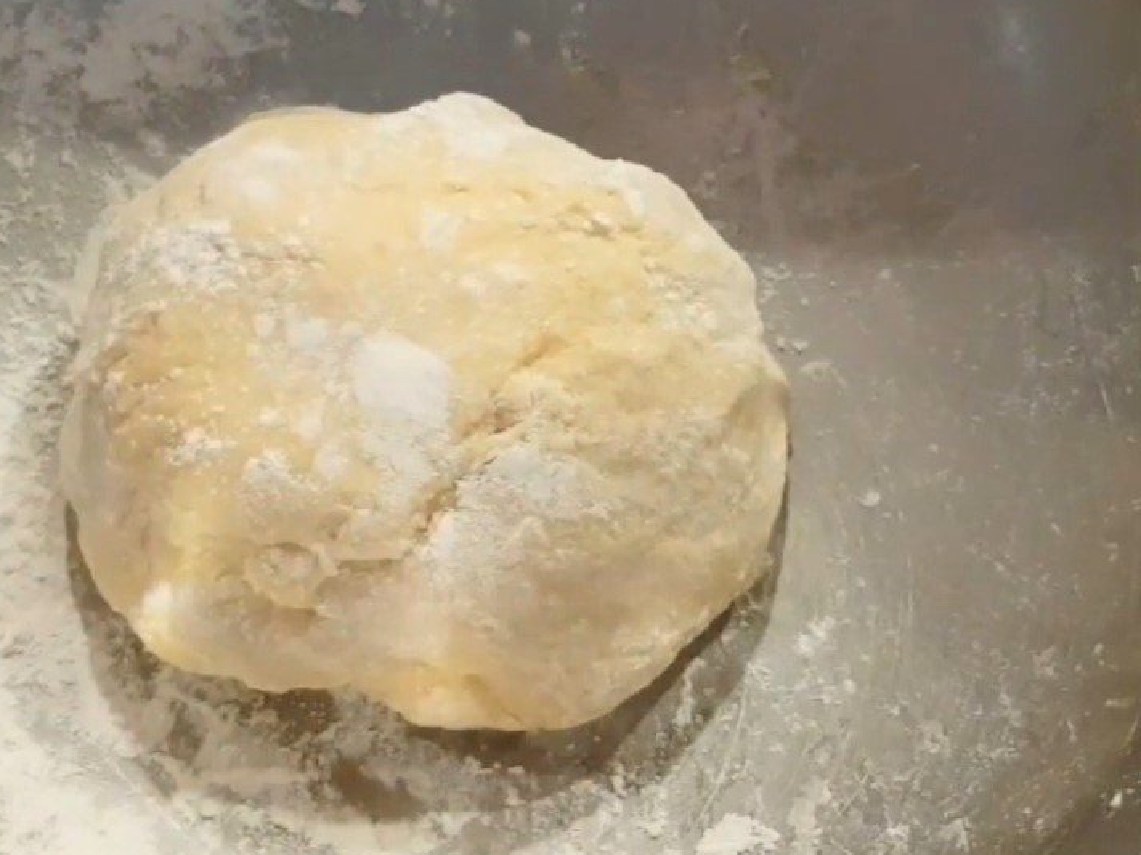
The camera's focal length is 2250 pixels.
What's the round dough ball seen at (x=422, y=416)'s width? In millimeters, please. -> It measures about 145mm.
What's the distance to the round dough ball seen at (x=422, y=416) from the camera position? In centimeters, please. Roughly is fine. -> Roughly 45cm from the viewpoint.
